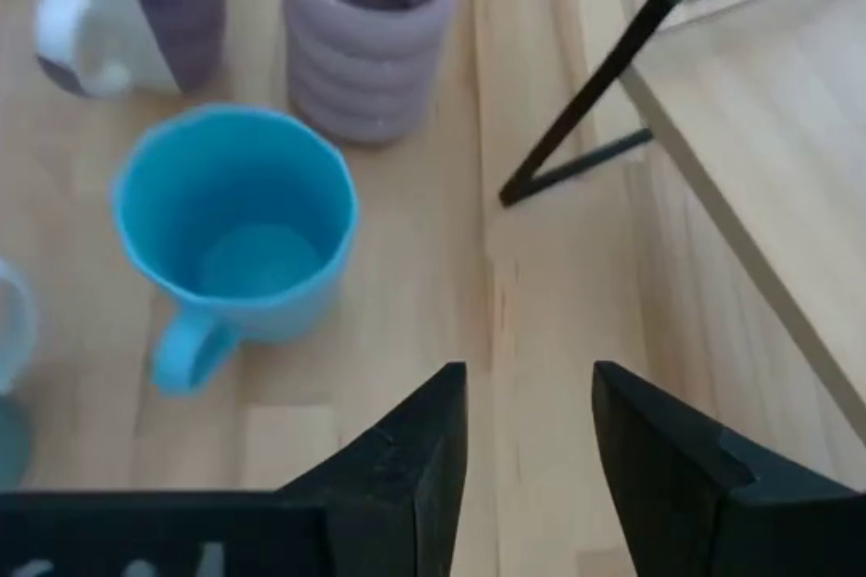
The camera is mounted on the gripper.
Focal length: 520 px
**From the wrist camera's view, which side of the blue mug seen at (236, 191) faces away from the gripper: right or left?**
Left

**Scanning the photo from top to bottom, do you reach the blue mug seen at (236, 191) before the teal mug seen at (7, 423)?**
Yes

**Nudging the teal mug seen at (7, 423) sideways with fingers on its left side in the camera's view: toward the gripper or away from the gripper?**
Toward the gripper

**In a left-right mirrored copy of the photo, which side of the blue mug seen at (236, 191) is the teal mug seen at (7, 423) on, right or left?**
Right

